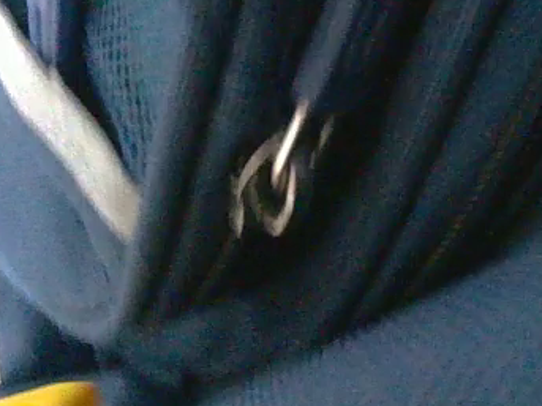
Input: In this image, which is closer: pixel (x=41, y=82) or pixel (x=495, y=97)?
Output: pixel (x=495, y=97)
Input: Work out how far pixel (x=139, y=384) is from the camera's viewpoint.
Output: ~9.8 cm
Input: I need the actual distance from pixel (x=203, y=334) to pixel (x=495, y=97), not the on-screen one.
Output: ~5.4 cm
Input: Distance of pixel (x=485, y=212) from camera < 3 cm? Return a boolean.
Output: false
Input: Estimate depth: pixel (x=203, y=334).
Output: ~9.3 cm
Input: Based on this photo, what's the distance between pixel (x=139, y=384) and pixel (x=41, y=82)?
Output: ~4.9 cm
